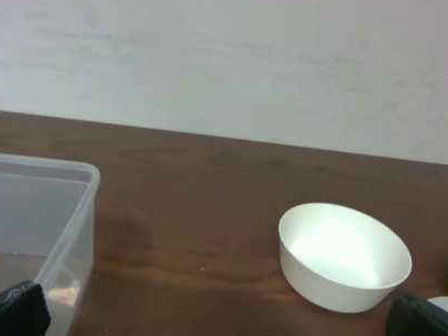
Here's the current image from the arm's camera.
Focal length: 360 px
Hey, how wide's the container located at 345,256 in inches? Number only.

4.5

